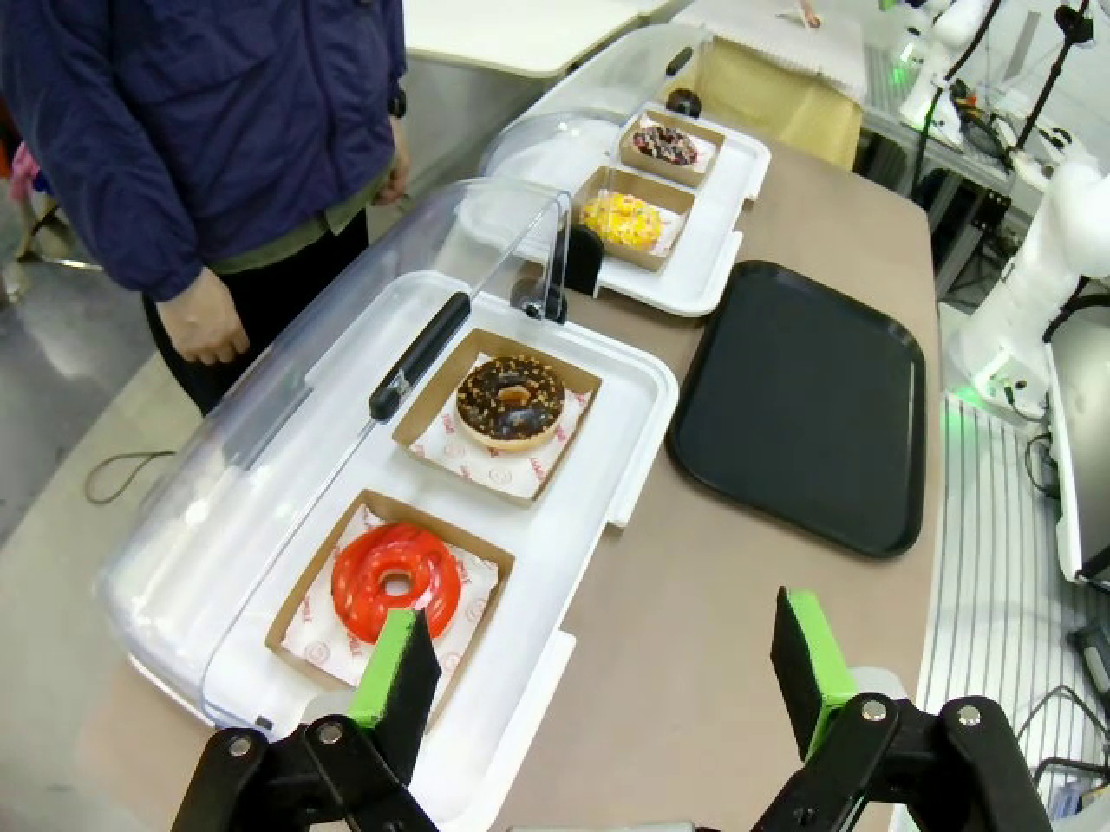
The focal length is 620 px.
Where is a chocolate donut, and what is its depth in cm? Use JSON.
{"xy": [510, 397], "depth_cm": 53.6}
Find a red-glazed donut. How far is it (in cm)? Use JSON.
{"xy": [391, 550], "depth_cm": 43.1}
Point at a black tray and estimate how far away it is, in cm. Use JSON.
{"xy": [800, 420], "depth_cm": 59.6}
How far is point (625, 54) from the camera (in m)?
0.839
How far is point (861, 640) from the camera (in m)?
0.473
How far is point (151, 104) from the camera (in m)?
0.380
